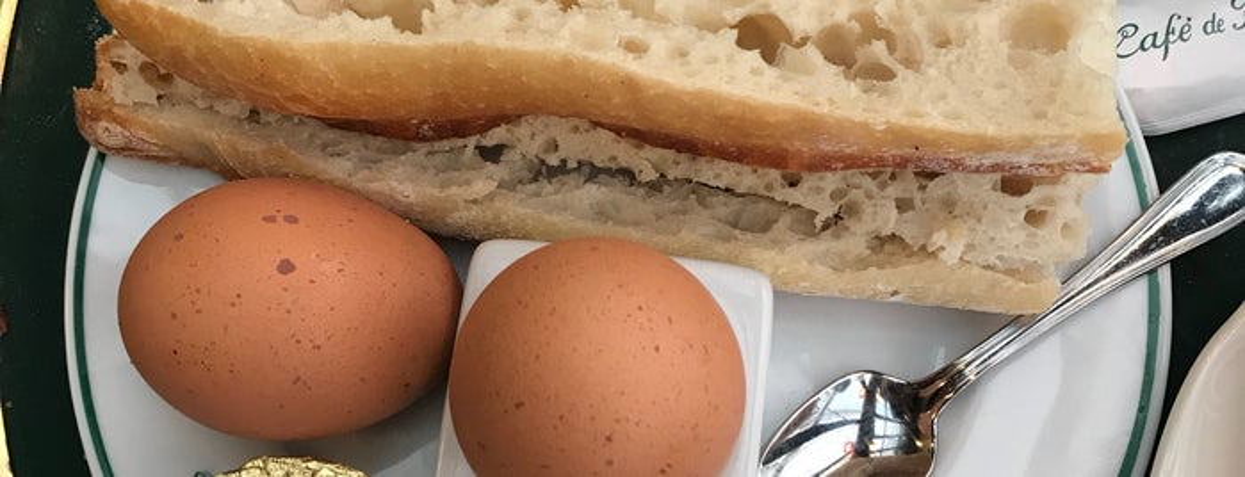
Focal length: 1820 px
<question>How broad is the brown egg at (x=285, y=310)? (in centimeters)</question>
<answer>~4.3 cm</answer>
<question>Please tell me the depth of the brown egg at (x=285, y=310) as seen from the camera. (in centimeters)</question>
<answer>~29.7 cm</answer>
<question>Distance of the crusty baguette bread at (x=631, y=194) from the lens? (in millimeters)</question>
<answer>~339 mm</answer>
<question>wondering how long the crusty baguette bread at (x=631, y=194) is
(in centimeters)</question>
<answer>~18.6 cm</answer>
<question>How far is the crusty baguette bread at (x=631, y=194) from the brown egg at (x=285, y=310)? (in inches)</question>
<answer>~2.9 in</answer>
